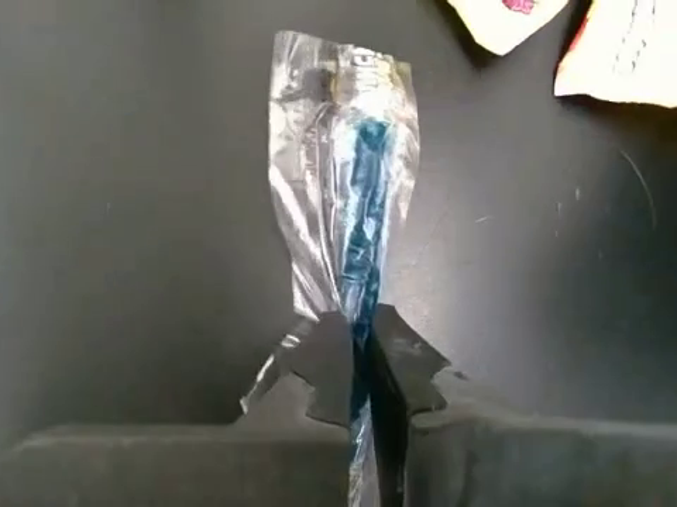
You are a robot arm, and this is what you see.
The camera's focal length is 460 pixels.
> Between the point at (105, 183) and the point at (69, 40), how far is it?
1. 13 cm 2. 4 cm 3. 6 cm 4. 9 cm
2
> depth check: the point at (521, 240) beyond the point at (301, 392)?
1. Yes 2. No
1
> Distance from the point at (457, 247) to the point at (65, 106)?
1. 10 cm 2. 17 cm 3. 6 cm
1
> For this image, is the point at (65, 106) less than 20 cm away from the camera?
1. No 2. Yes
2
